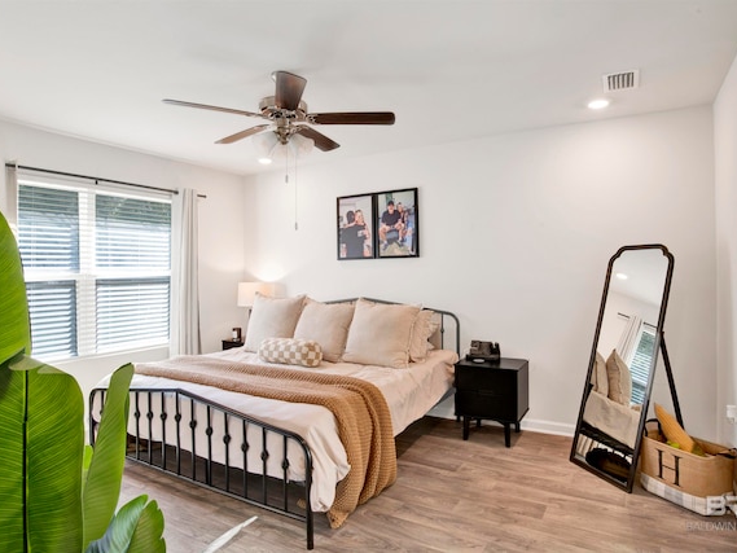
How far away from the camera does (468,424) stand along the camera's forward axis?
3612 mm

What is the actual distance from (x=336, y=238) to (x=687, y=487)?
3531mm

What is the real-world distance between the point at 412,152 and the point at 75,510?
4079 mm

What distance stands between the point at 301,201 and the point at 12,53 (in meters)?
2.87

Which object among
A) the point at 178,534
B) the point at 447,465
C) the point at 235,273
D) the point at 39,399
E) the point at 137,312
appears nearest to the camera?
the point at 39,399

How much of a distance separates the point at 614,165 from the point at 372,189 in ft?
7.17

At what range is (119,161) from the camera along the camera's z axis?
168 inches

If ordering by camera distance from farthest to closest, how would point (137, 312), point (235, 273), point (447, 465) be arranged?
point (235, 273)
point (137, 312)
point (447, 465)

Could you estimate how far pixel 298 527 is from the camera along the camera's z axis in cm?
240

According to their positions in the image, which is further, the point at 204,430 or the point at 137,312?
the point at 137,312

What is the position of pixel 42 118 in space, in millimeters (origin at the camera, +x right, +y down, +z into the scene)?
(-2491, -1207, 3482)

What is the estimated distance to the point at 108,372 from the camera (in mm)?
4128

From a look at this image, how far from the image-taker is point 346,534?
233 centimetres

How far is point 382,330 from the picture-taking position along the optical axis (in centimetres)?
363

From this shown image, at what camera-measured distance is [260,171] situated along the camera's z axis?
529 centimetres

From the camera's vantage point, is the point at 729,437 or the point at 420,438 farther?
the point at 420,438

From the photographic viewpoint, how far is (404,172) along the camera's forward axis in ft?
14.4

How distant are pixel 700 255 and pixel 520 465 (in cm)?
199

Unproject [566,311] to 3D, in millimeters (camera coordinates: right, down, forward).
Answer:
(1624, 286, 3637)

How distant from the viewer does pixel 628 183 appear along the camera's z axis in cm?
342

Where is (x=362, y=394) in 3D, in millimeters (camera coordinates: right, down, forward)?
(-38, 716, 2726)

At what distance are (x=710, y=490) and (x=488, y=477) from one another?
1216 mm

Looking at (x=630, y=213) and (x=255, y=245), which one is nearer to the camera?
(x=630, y=213)
